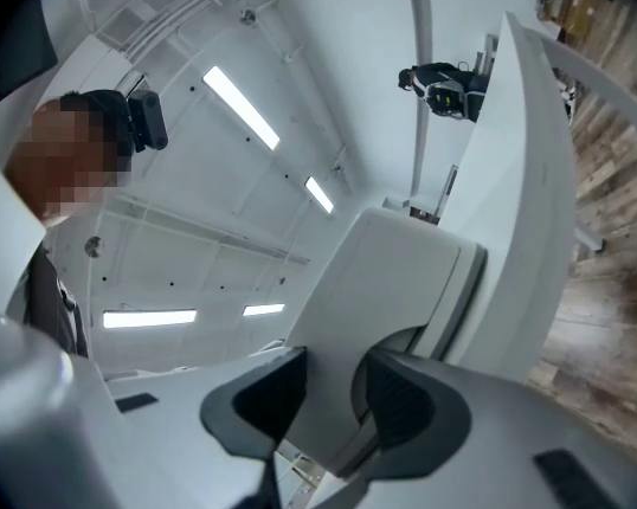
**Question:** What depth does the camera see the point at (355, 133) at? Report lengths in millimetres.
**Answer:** 2948

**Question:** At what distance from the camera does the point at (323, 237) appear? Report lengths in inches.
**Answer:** 192.1

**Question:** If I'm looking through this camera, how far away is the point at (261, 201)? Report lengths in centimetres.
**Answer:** 305.6

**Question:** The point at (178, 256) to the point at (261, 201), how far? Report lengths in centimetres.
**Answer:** 160.0

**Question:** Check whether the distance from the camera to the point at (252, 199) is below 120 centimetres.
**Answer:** No.

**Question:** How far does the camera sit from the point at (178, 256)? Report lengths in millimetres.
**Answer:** 2345

